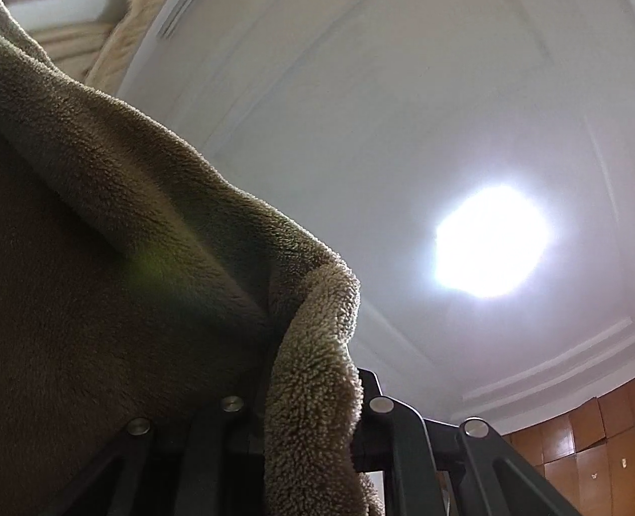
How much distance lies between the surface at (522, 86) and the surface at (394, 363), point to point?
2.33 m.
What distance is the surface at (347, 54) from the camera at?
1.26 m.
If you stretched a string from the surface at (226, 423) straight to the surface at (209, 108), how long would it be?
1.86 m.
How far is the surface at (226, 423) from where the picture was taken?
0.08 m.
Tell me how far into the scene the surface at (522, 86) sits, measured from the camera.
1.10 m.
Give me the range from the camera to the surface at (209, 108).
1.58 m.
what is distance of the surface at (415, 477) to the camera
0.05 m.
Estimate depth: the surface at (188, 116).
1.63 m.
